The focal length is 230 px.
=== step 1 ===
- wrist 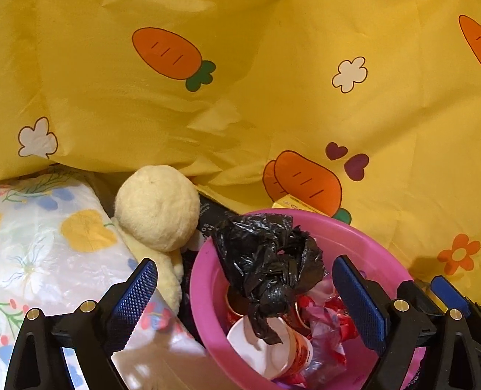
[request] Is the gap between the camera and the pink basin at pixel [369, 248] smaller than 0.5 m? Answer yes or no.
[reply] yes
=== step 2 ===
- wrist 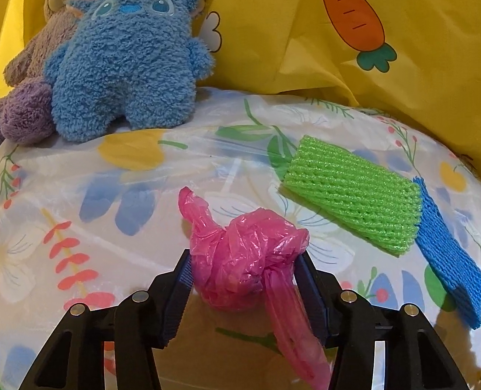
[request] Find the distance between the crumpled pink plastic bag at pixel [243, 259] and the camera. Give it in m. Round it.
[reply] 0.09 m
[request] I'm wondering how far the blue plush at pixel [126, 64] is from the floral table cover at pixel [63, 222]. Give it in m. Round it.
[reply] 0.15 m
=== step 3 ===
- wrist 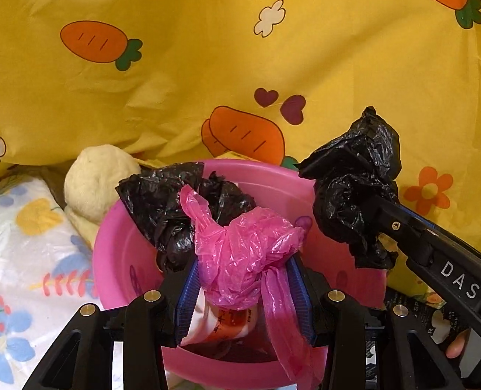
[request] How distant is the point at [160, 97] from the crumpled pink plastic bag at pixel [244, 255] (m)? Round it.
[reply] 0.42 m
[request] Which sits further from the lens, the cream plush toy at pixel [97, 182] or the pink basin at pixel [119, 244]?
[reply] the cream plush toy
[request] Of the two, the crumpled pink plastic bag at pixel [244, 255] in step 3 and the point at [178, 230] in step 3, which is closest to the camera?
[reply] the crumpled pink plastic bag at pixel [244, 255] in step 3
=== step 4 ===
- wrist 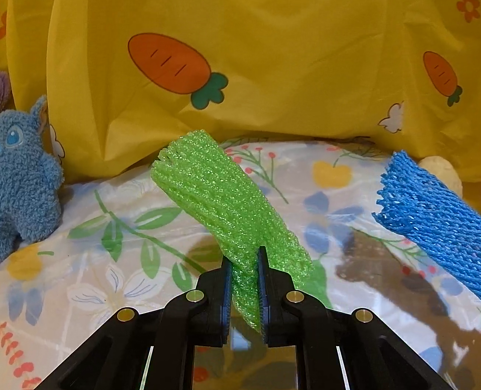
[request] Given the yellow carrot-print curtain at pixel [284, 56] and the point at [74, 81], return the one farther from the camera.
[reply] the yellow carrot-print curtain at pixel [284, 56]
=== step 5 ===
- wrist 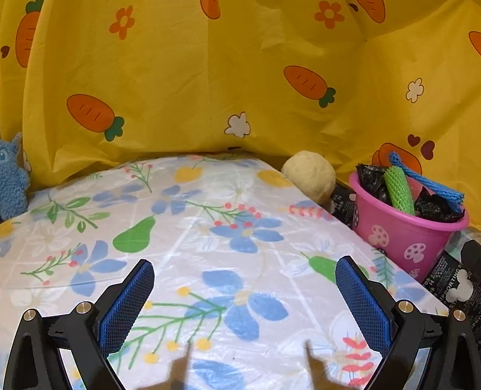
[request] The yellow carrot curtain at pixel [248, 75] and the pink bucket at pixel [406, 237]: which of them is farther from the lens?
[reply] the yellow carrot curtain
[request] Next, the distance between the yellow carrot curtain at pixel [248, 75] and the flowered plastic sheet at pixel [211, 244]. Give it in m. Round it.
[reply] 0.38 m
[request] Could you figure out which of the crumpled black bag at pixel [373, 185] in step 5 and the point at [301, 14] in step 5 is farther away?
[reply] the point at [301, 14] in step 5
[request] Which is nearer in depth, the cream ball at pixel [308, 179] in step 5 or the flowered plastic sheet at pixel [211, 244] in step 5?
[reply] the flowered plastic sheet
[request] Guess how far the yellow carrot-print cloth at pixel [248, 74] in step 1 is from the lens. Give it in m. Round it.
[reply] 0.40 m
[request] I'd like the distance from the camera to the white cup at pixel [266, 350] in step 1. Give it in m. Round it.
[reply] 0.16 m
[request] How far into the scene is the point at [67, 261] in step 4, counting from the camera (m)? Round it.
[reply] 0.19 m
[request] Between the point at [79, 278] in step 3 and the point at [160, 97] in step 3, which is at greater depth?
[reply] the point at [160, 97] in step 3
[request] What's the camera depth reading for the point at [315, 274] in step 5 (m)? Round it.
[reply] 0.25 m
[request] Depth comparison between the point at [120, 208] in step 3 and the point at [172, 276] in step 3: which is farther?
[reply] the point at [120, 208] in step 3
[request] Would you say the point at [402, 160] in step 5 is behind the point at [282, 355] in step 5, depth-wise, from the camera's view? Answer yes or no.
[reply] yes
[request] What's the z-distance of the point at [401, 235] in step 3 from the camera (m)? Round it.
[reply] 0.09 m
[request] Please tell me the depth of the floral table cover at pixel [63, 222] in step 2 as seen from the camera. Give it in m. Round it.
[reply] 0.13 m
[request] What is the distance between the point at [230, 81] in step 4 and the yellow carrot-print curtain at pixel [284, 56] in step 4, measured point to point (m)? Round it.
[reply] 0.09 m
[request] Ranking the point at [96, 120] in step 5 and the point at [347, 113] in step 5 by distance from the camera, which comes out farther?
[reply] the point at [347, 113] in step 5
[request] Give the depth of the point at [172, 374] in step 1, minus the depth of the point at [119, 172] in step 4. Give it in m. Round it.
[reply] -0.14 m
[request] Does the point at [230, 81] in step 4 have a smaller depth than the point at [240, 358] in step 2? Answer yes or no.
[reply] no
